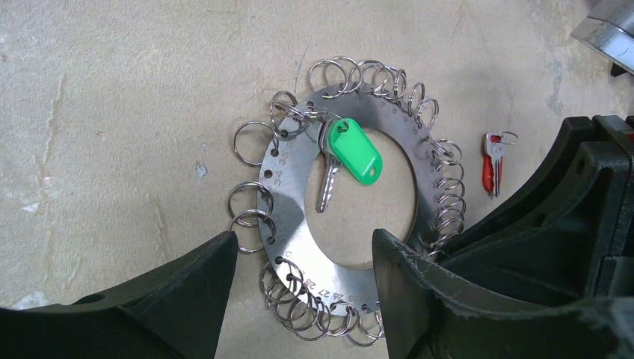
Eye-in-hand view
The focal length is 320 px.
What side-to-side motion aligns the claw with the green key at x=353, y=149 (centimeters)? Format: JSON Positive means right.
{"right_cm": 2.6}

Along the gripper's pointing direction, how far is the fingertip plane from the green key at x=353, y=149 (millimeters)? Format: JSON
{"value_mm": 58}

